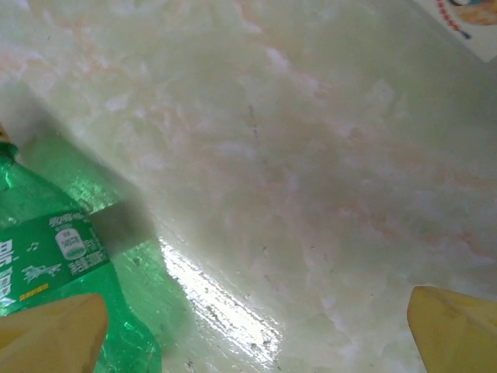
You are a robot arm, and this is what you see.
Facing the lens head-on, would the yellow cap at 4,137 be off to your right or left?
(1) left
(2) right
(2) right
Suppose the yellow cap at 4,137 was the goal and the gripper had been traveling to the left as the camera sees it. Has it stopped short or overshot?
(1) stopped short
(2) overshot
(1) stopped short
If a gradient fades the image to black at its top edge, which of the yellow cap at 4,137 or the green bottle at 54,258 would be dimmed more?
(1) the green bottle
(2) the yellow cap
(2) the yellow cap
